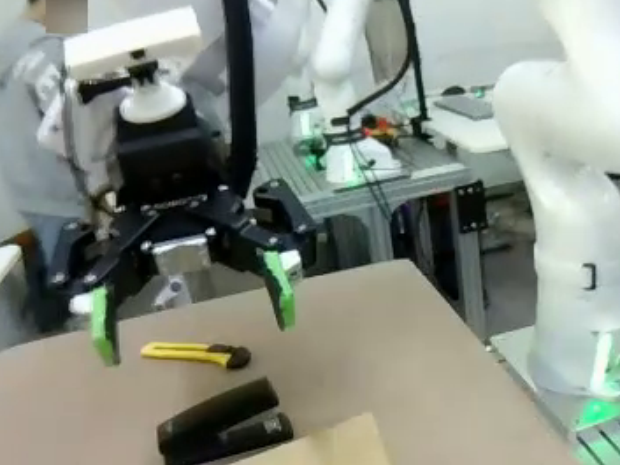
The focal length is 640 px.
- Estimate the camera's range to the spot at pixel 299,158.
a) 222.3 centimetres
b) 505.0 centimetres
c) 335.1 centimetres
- a) 222.3 centimetres
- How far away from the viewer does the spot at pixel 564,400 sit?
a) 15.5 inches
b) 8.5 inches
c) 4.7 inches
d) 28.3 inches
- d) 28.3 inches
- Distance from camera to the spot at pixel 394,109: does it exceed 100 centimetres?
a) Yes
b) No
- a) Yes
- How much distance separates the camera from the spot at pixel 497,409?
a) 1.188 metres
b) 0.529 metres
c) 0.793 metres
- b) 0.529 metres
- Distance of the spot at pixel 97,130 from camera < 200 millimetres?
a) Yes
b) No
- b) No
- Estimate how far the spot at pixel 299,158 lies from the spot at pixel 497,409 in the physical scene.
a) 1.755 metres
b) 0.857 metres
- a) 1.755 metres
